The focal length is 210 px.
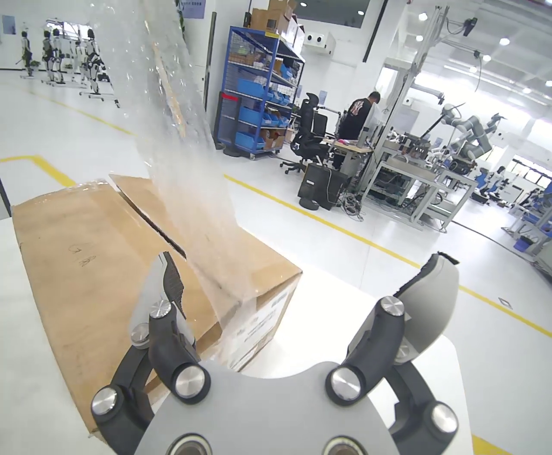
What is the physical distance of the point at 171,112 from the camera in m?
0.122

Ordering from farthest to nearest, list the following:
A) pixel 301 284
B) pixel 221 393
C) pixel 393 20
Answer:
pixel 393 20 > pixel 301 284 > pixel 221 393

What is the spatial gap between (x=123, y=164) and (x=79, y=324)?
2487 mm

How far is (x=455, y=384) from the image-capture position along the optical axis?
0.370 m

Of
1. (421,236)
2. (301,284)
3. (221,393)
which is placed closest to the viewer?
(221,393)

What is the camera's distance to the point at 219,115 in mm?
3146

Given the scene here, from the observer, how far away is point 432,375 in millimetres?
376

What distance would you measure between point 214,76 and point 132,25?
3490mm

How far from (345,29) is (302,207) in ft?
15.694

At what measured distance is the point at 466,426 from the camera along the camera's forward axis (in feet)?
1.014

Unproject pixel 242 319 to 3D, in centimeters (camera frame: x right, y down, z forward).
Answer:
(-2.6, 8.8, 20.5)

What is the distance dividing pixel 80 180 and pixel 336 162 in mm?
2669

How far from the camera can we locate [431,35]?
196.1cm

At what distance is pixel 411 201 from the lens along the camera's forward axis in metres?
3.053

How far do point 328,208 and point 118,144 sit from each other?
2.649m

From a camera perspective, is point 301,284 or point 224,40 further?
point 224,40

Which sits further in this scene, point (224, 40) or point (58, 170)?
point (224, 40)

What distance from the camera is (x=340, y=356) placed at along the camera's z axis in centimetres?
37.6

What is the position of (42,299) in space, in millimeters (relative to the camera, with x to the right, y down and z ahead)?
(-192, 58, 168)

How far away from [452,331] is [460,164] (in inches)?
96.60

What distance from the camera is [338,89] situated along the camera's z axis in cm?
477.3

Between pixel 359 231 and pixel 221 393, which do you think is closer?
pixel 221 393

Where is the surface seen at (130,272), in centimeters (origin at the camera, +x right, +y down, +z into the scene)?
(-13.7, 4.2, 20.5)
